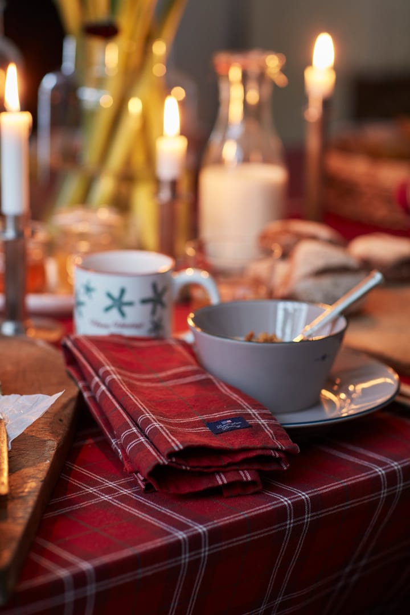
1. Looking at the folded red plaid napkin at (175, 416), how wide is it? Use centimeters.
9.7
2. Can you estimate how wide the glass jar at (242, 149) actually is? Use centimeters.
9.1
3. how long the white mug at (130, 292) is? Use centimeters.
12.5
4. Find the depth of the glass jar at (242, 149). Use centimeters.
135.0
